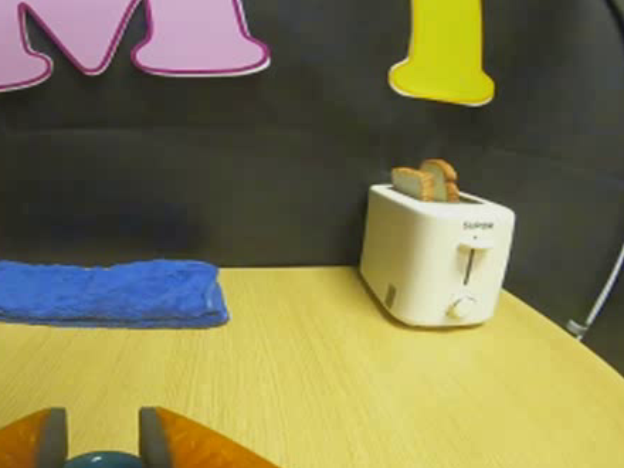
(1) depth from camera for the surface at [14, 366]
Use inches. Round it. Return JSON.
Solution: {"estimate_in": 12}
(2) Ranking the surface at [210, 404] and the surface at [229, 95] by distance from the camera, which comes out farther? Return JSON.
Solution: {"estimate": "surface at [229, 95]"}
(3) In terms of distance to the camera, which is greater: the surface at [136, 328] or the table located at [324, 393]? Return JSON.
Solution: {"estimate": "surface at [136, 328]"}
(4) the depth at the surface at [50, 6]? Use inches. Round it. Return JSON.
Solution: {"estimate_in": 14}
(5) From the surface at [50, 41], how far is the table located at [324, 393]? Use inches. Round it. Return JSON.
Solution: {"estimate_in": 20}
